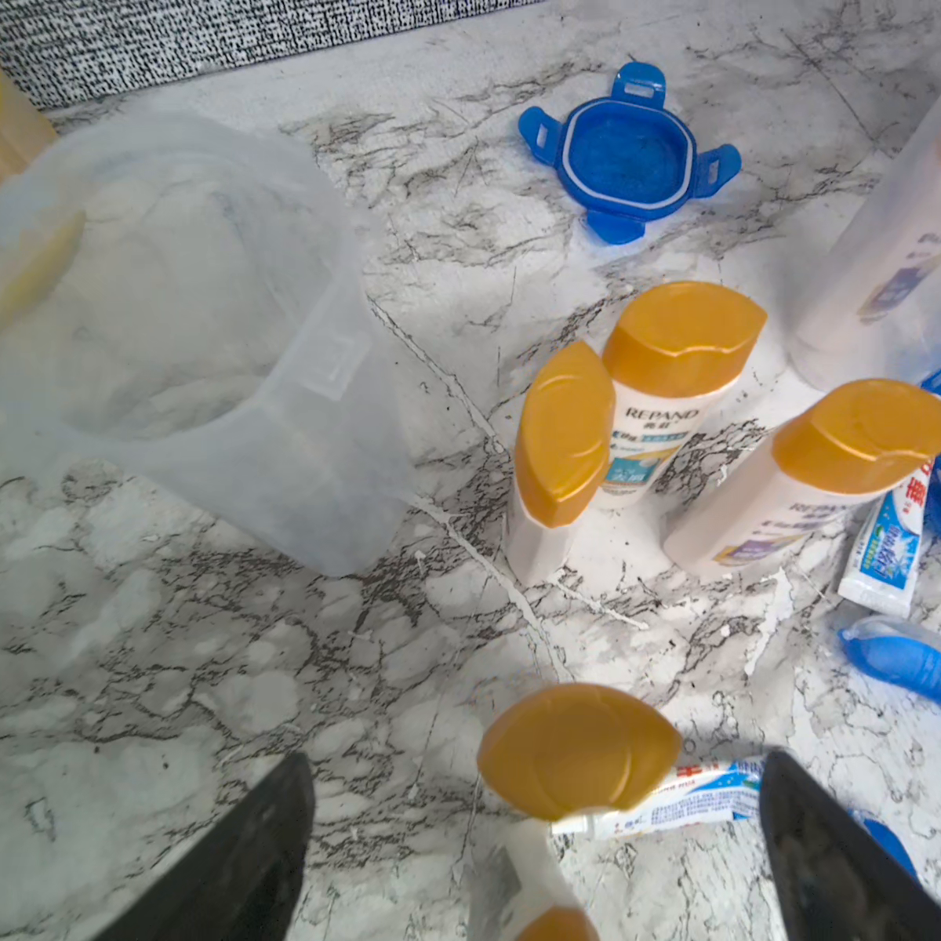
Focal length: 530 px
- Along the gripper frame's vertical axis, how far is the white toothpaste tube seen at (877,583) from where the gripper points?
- down by 54 mm
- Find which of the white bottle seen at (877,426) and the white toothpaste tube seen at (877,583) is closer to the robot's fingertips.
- the white bottle
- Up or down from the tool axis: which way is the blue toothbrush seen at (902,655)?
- down
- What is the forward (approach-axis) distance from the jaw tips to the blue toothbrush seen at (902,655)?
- 96 mm
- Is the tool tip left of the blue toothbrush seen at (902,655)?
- yes
